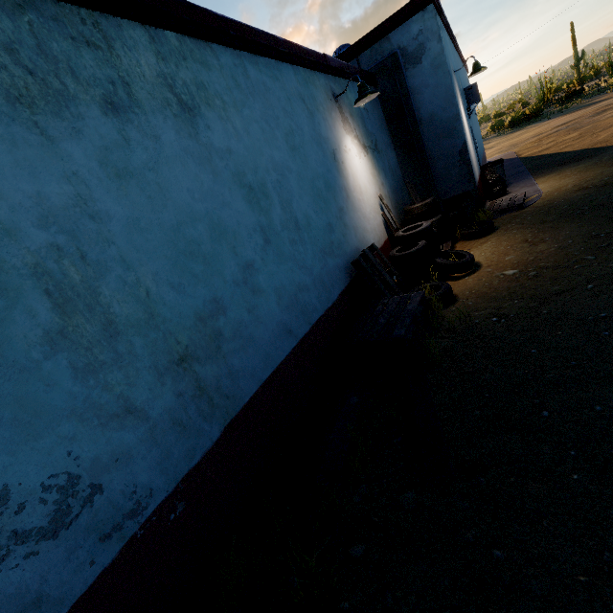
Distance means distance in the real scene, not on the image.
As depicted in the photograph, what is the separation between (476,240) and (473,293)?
259 centimetres

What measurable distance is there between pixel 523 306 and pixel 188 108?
4.26 m

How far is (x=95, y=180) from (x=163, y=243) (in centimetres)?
56

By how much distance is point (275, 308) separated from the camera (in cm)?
326

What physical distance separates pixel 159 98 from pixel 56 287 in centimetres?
182

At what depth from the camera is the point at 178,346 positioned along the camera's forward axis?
231cm

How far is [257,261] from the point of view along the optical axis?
3.16m

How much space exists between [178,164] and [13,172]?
3.73 ft

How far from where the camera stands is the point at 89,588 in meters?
1.66

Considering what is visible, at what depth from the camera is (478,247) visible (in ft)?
20.1

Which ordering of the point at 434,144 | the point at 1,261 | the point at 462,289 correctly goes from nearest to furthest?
1. the point at 1,261
2. the point at 462,289
3. the point at 434,144

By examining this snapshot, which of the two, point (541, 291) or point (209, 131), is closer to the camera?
point (209, 131)

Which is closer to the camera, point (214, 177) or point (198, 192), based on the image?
point (198, 192)

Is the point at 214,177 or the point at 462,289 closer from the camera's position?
the point at 214,177

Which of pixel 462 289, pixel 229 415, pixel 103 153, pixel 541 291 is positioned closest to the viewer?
pixel 103 153

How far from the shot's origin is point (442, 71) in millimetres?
6980

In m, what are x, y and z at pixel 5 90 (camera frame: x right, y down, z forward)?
(-1.71, -1.22, 1.74)

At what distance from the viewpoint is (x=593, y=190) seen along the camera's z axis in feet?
21.1

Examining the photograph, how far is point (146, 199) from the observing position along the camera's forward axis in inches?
90.6

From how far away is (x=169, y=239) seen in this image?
240 centimetres

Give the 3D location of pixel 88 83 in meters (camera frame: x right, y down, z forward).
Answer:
(-1.50, -1.53, 2.11)

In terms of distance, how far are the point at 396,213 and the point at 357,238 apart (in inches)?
102

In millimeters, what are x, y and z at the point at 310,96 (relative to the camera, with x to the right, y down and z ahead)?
(67, -3272, 4770)
